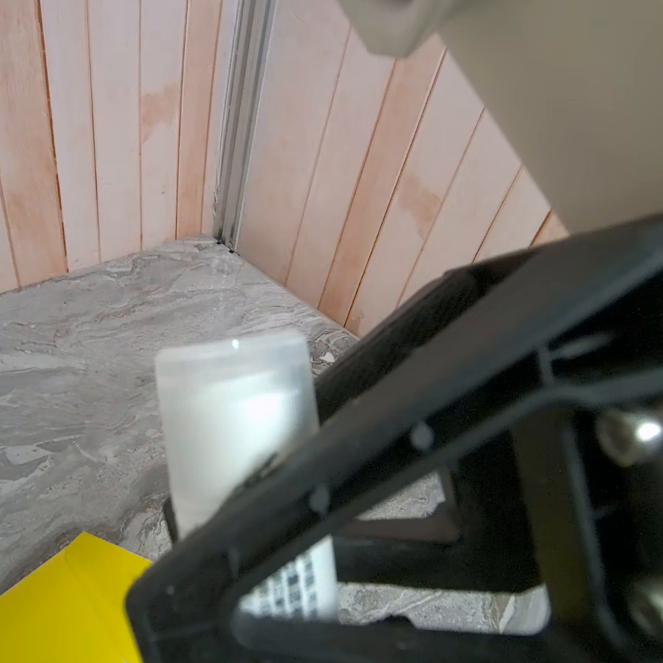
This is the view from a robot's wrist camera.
What's the left-right separation from the fingertips to the white glue stick at pixel (237, 401)? Answer: From here, 0.3 inches to the left.
Looking through the wrist camera, do I go up or down to face the white glue stick at pixel (237, 401) head-on? Answer: Nudge it up.
